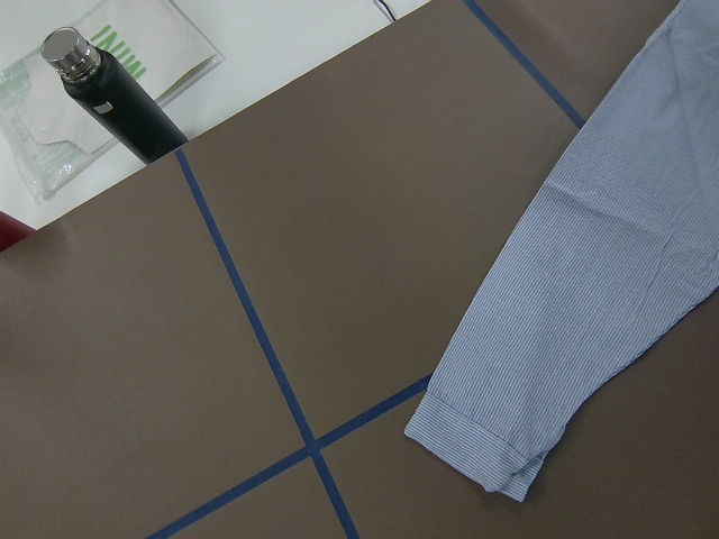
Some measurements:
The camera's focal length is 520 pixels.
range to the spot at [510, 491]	44 cm
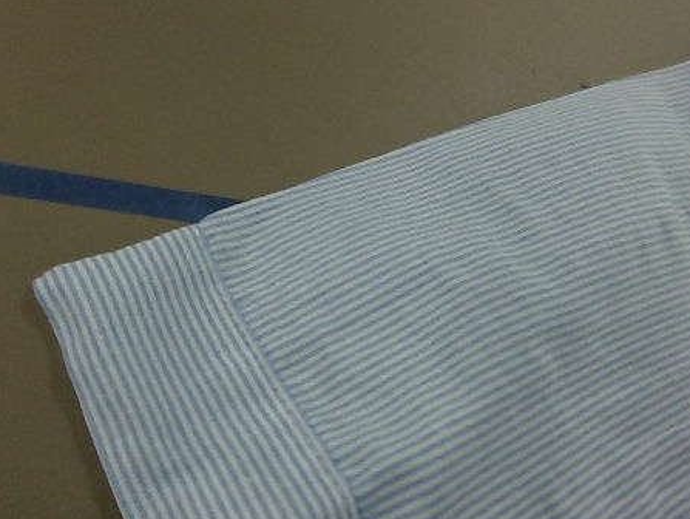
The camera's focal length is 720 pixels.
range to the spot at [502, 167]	24 cm
